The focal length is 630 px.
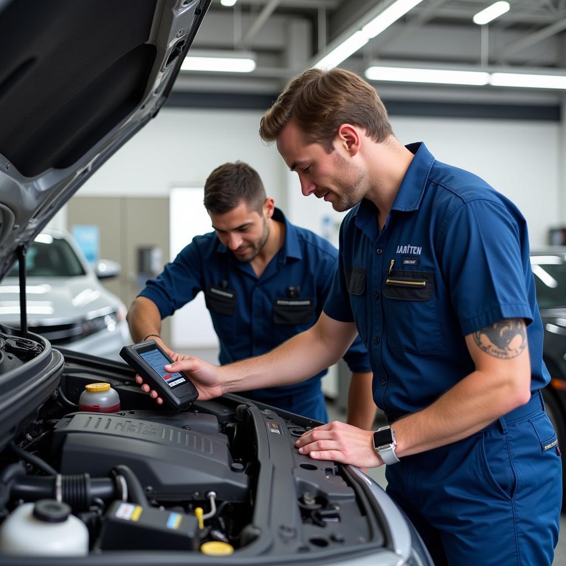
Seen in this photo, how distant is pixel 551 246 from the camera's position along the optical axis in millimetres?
8648

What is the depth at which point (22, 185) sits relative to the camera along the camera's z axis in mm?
1480

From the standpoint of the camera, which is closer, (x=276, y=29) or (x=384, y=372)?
(x=384, y=372)

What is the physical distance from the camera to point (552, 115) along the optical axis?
895 centimetres

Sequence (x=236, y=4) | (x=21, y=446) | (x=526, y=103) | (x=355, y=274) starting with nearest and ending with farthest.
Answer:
(x=21, y=446) < (x=355, y=274) < (x=236, y=4) < (x=526, y=103)

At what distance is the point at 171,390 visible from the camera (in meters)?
1.43

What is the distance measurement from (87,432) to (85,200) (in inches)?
275

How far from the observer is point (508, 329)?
44.7 inches

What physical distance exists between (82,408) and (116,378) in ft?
0.83

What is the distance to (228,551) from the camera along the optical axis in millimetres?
882

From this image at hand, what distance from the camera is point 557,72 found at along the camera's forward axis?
6.18 m

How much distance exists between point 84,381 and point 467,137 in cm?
802

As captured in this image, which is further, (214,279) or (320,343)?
(214,279)

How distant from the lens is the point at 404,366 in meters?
1.33

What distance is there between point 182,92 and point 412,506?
7.62m

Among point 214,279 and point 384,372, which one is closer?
point 384,372

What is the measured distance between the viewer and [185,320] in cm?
847

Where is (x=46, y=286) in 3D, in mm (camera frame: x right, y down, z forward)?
(-1545, 23, 4082)

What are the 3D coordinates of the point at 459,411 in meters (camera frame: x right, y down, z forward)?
(0.32, 0.24, 1.15)

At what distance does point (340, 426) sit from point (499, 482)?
326 mm

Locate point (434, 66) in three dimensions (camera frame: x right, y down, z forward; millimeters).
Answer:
(1427, -2047, 5906)

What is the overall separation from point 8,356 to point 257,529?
27.4 inches

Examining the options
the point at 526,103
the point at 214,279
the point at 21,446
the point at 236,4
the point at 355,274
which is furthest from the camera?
the point at 526,103
